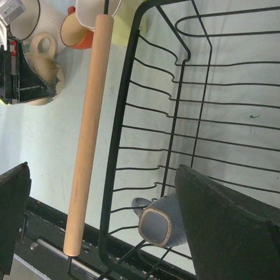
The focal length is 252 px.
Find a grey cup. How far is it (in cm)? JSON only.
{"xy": [159, 224], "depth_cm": 29.4}
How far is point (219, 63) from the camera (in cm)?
36.8
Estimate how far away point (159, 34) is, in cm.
42.2
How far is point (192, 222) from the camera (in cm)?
11.8
